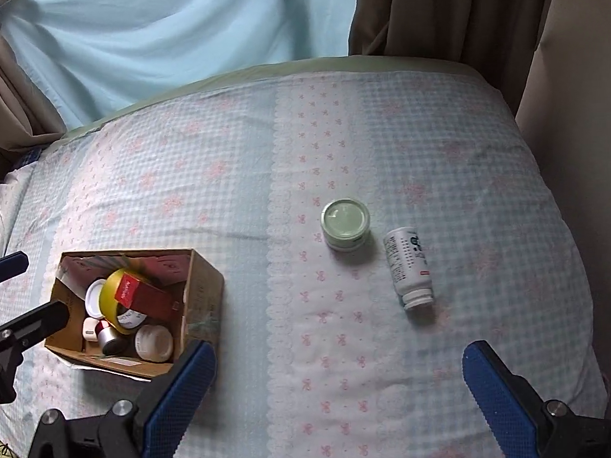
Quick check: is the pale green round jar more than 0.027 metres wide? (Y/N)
Y

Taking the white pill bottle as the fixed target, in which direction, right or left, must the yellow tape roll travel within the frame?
right

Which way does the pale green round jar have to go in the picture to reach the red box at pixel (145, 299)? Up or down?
down

